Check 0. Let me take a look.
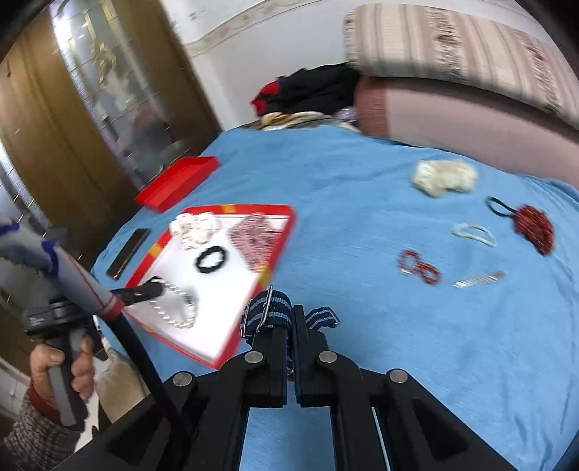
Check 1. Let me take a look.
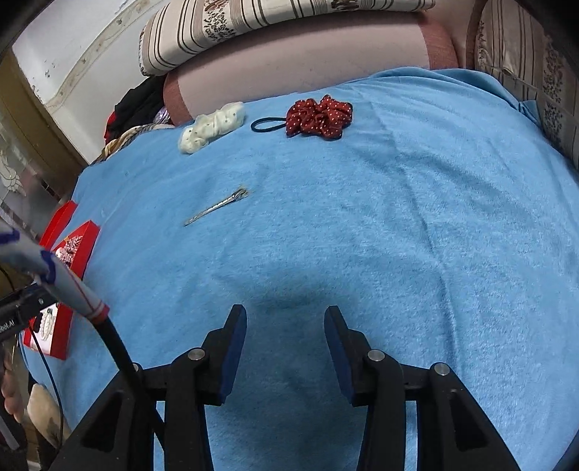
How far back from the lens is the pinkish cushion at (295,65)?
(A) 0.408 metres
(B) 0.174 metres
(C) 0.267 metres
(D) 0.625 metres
(A)
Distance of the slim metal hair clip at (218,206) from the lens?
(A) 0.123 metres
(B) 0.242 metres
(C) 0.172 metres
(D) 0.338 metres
(B)
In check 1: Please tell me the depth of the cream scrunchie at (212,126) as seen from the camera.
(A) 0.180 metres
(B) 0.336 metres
(B)
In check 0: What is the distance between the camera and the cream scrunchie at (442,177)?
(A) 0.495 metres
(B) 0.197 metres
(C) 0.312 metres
(C)
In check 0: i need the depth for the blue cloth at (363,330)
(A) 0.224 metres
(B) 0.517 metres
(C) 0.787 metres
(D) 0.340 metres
(A)
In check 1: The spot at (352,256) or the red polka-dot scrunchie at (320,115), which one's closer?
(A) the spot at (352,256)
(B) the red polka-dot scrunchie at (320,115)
(A)
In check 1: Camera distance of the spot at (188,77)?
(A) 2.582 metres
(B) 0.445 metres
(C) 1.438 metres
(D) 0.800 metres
(B)
